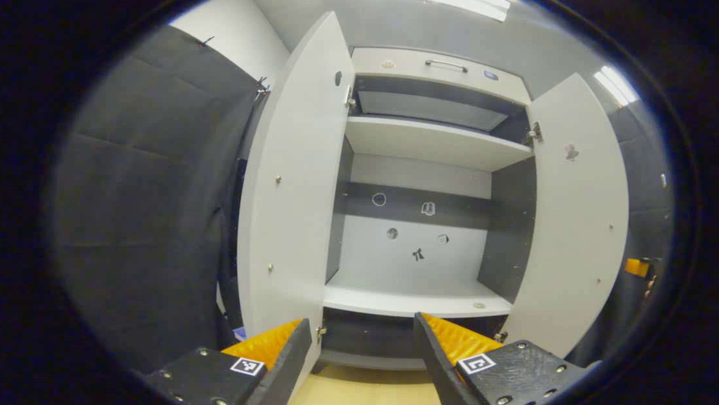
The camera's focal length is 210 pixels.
Input: What's farther from the viewpoint: the spot at (278,253) or the spot at (237,181)?
Options: the spot at (278,253) | the spot at (237,181)
Output: the spot at (237,181)
Input: How far off is the spot at (441,80) from the spot at (237,181)?
Options: 99cm | 924cm | 209cm | 439cm
Output: 99cm
Input: So how much further back is the spot at (499,307) than the spot at (248,272), then?
Options: 44cm | 21cm
Output: 21cm
Input: what is distance of the spot at (519,138) to the camera
Options: 44cm | 274cm | 149cm | 81cm
Output: 44cm
Input: Quick one: depth of the spot at (285,231)?
Options: 10cm | 22cm
Output: 22cm
Input: The spot at (441,80): less than 78cm from camera?
Options: No | Yes
Output: Yes
